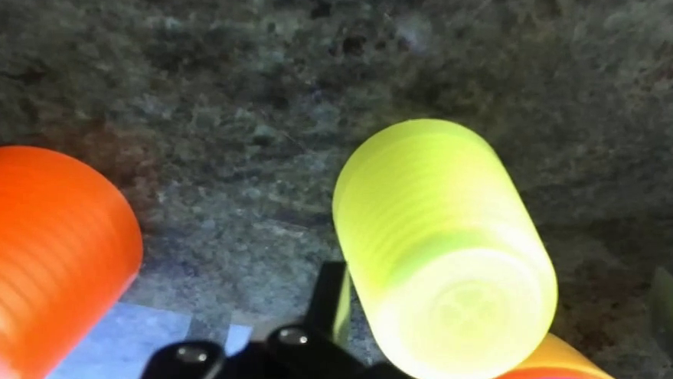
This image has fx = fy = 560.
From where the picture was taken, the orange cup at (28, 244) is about 18 cm away.
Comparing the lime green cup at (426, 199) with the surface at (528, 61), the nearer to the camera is the lime green cup at (426, 199).
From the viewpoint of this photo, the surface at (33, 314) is 17 cm away.
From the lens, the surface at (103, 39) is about 21 cm away.
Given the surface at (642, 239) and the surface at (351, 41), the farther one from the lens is the surface at (642, 239).
